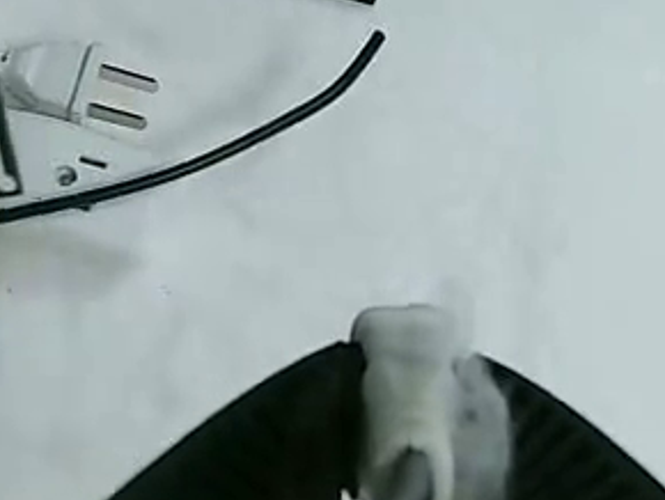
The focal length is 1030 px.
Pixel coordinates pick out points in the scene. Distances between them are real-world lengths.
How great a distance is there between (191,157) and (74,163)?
3.2cm

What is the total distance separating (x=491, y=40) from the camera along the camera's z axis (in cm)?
33.0

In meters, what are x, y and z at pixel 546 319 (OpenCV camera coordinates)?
(0.065, 0.021, 0.308)

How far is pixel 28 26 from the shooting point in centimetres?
29.7

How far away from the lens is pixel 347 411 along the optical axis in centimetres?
12.6

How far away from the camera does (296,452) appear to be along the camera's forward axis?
0.11 meters

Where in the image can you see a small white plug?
[404, 377]

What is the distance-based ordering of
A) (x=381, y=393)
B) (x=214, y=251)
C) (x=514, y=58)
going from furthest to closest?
(x=514, y=58), (x=214, y=251), (x=381, y=393)

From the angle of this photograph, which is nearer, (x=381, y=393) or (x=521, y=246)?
(x=381, y=393)

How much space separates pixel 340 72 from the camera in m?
0.31

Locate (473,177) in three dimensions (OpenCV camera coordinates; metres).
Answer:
(0.043, -0.022, 0.315)

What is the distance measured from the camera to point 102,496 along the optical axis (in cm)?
26.8

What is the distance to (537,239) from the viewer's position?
314 mm

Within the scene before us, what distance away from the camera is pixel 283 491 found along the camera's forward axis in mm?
108

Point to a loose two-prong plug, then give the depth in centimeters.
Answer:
(81, 88), 28.6 centimeters

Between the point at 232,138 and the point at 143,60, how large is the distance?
0.03m

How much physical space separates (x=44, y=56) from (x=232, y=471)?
0.20 meters

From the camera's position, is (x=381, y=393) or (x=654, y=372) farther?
(x=654, y=372)

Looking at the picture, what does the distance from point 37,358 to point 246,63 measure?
10.2cm
